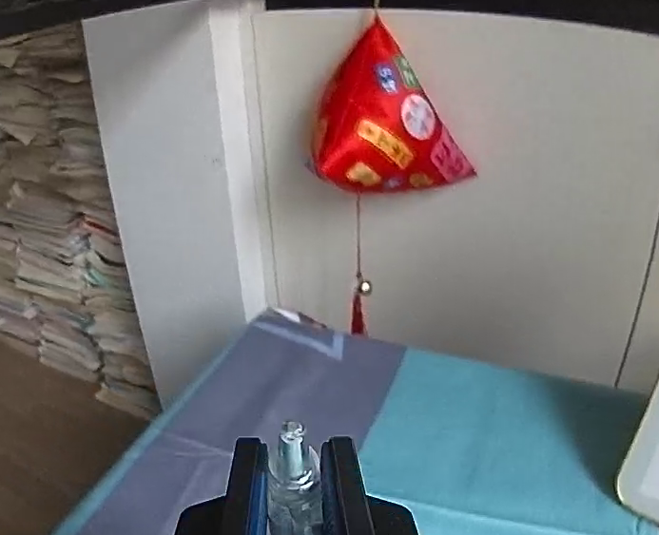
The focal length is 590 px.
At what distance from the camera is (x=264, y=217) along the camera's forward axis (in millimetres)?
839

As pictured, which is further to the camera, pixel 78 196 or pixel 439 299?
pixel 78 196

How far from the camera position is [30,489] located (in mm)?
1014

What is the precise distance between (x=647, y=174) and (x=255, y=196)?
519 mm

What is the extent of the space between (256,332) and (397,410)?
182 millimetres

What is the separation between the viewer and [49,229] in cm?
113.9

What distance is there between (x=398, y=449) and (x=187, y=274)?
51.9cm

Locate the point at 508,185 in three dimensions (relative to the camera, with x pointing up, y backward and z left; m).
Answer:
(0.097, -0.665, -0.211)

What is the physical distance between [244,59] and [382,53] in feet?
0.70

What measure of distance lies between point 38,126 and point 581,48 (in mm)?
946

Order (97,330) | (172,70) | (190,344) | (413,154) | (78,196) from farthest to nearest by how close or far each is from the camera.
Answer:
(97,330), (78,196), (190,344), (172,70), (413,154)

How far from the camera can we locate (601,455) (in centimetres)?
43.3

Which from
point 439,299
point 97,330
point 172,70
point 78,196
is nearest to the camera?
point 172,70

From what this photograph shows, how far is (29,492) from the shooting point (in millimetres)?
1009

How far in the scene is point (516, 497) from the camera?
15.92 inches

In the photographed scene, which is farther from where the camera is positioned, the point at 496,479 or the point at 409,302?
the point at 409,302

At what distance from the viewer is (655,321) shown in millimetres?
656

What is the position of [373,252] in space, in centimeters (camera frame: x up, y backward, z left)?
(2.1, -78.8, -5.9)

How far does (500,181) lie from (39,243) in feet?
3.22

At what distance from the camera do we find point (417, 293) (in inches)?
30.90

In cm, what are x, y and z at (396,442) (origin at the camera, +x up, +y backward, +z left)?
(-14.2, -46.3, -5.6)

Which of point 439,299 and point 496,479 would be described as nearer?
point 496,479

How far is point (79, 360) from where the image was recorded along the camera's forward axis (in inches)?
51.29
